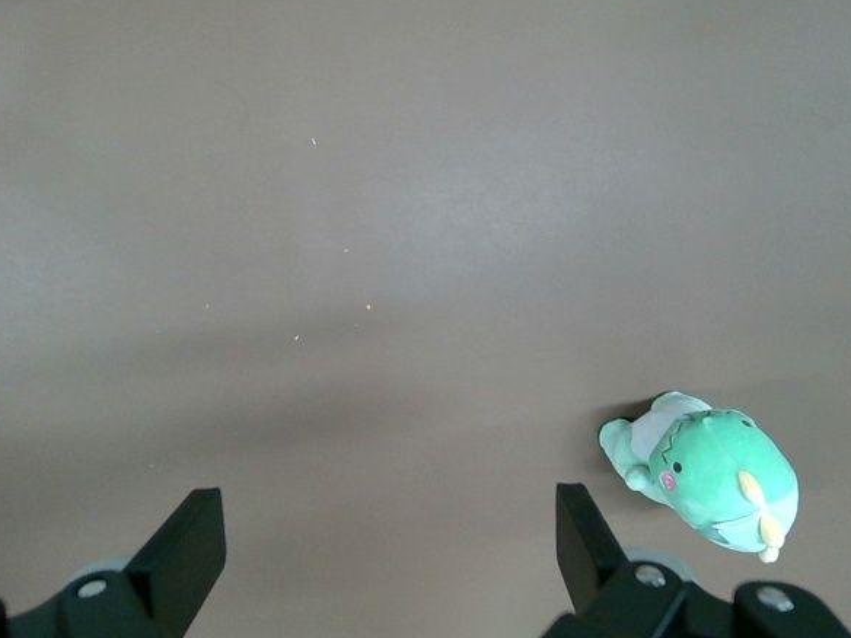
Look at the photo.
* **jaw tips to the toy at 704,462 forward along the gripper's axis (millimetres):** 264
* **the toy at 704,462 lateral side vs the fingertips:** right
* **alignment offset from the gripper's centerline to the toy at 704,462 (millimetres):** right 231, down 107
